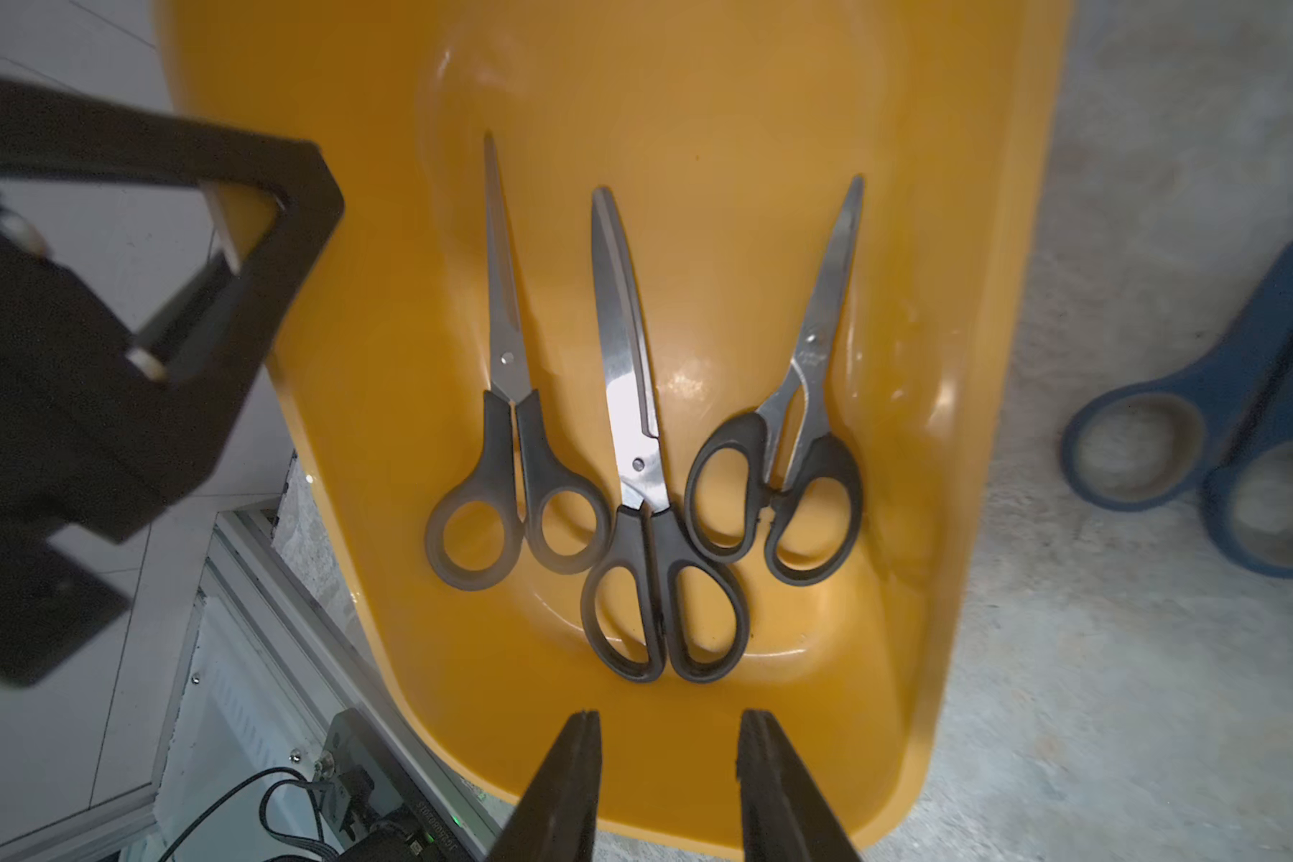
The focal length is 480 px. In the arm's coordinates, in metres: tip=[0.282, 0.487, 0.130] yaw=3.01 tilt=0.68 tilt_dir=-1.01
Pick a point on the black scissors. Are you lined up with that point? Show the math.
Black scissors: pixel (654, 552)
Going straight down, the gripper lands at: (794, 606)
Error right in the image ≈ -0.048 m
Error up in the image ≈ 0.018 m
Image right, in the arm's axes = (cos(yaw), sin(yaw)) = (cos(3.01), sin(3.01)) = (-0.991, 0.131)
Image up, in the arm's axes = (-sin(yaw), cos(yaw)) = (-0.131, -0.991)
Move = error right × image right + error up × image up = -0.048 × (-0.991, 0.131) + 0.018 × (-0.131, -0.991) = (0.045, -0.024) m
Goal = tip + move = (0.282, 0.487) + (0.045, -0.024) = (0.327, 0.463) m
Length of the move = √(0.045² + (-0.024)²) = 0.051 m
Lined up (within 0.02 m)? 0.051 ≥ 0.02, so no
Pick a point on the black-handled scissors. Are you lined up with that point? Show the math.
Black-handled scissors: pixel (490, 486)
Going straight down, the gripper lands at: (794, 606)
Error right in the image ≈ -0.100 m
Error up in the image ≈ 0.040 m
Image right, in the arm's axes = (cos(yaw), sin(yaw)) = (cos(3.01), sin(3.01)) = (-0.991, 0.131)
Image up, in the arm's axes = (-sin(yaw), cos(yaw)) = (-0.131, -0.991)
Move = error right × image right + error up × image up = -0.100 × (-0.991, 0.131) + 0.040 × (-0.131, -0.991) = (0.094, -0.053) m
Goal = tip + move = (0.282, 0.487) + (0.094, -0.053) = (0.376, 0.434) m
Length of the move = √(0.094² + (-0.053)²) = 0.108 m
Lined up (within 0.02 m)? 0.108 ≥ 0.02, so no
